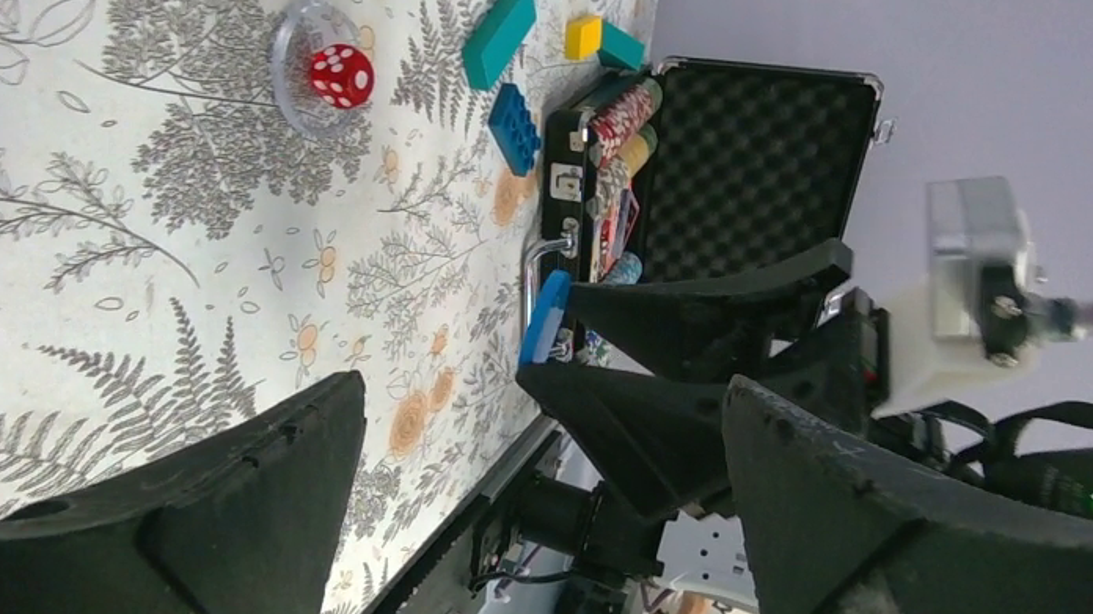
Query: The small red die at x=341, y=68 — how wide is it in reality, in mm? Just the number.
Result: 23
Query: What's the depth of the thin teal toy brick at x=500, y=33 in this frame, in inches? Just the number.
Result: 14.9
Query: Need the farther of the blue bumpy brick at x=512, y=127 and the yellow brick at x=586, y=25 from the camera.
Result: yellow brick
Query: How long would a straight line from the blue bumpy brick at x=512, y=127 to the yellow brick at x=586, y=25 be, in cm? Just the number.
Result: 14.3
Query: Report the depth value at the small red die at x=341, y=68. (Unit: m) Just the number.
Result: 0.249
